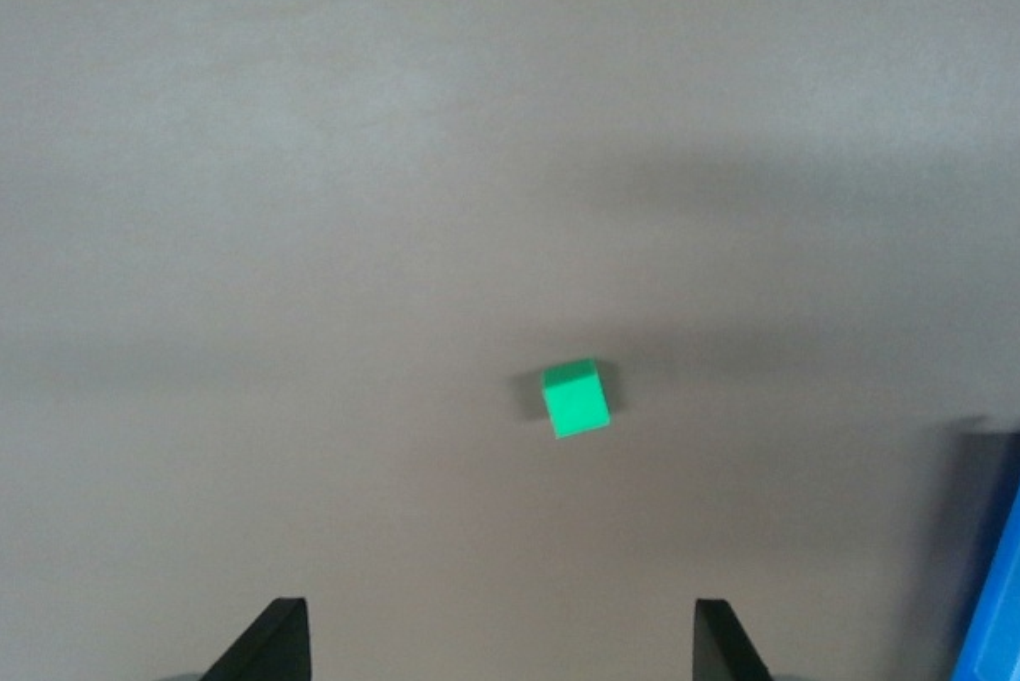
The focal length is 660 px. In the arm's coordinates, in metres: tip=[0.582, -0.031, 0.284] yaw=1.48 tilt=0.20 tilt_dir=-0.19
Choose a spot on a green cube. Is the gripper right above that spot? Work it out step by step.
Green cube: at (575, 396)
Spot straight below the gripper: (535, 368)
Gap right in the image ≈ 0.025 m
Gap up in the image ≈ -0.011 m
Image right, in the arm's axes = (cos(yaw), sin(yaw)) = (cos(1.48), sin(1.48)) = (0.091, 0.996)
Image up, in the arm's axes = (-sin(yaw), cos(yaw)) = (-0.996, 0.091)
Move = gap right × image right + gap up × image up = 0.025 × (0.091, 0.996) + (-0.011) × (-0.996, 0.091) = (0.013, 0.024) m
Goal = tip + move = (0.582, -0.031) + (0.013, 0.024) = (0.595, -0.007) m
Distance to move = √(0.013² + 0.024²) = 0.027 m
Lined up (within 0.02 m)? 0.027 ≥ 0.02, so no
